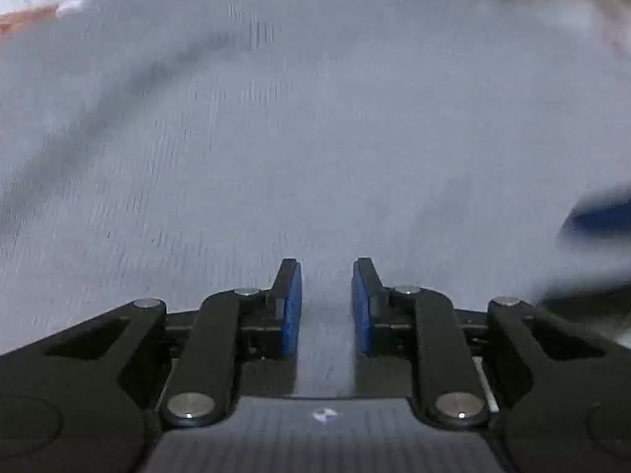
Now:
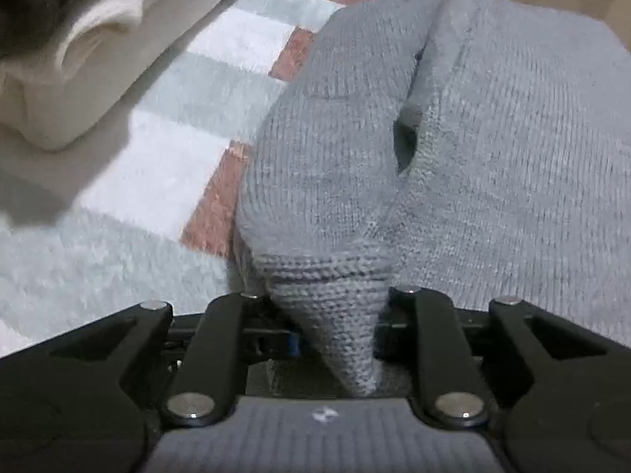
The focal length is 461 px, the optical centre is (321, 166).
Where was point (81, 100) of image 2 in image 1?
out of view
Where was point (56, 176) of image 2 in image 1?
out of view
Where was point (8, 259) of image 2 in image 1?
out of view
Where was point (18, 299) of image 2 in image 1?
out of view
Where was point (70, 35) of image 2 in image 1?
out of view
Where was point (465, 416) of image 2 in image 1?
on the gripper
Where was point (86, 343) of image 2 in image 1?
on the gripper
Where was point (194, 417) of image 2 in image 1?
on the gripper
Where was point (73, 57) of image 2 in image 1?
out of view
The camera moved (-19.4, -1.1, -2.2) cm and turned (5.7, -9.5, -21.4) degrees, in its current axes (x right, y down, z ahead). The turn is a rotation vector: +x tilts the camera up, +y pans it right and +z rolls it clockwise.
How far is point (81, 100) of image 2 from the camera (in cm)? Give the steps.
In image 1: out of view, so can't triangulate
Estimated depth: about 18.7 cm
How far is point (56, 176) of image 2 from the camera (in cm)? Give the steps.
In image 1: out of view, so can't triangulate
Estimated depth: about 19.3 cm
